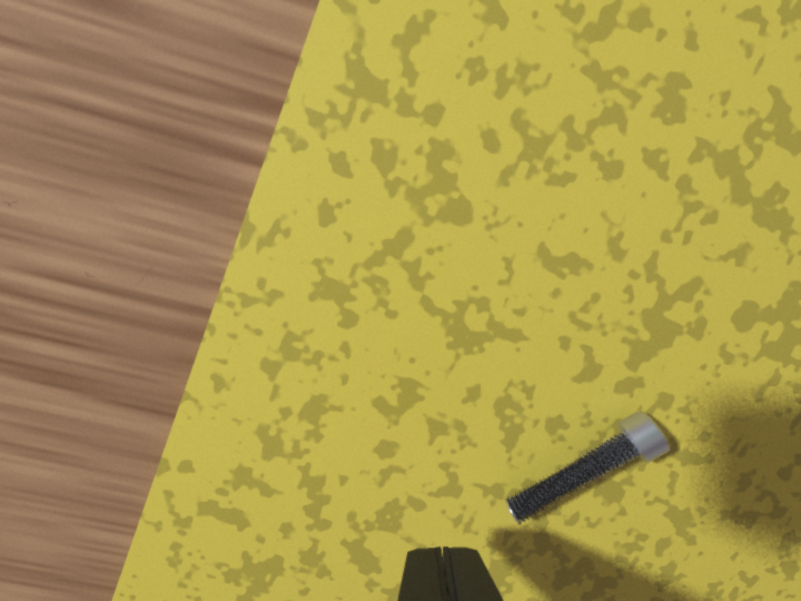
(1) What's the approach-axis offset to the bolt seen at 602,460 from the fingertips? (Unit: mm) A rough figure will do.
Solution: 21
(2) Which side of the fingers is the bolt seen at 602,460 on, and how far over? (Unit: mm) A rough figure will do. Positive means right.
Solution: +46
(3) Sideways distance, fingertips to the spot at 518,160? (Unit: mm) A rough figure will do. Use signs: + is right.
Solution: +20
